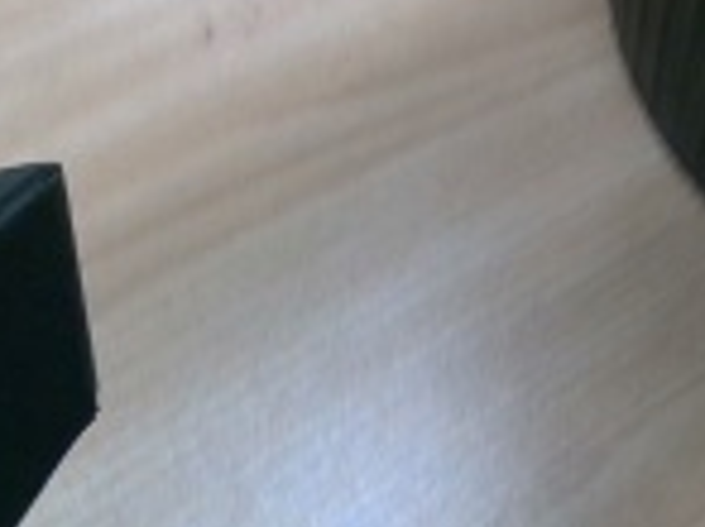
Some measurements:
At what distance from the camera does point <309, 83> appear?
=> 8.6 inches
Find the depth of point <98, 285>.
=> 8.0 inches
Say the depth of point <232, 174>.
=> 8.3 inches
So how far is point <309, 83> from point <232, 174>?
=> 1.0 inches
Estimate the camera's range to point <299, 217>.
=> 8.0 inches
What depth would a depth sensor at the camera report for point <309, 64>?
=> 8.7 inches
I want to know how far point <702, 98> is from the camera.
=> 7.0 inches
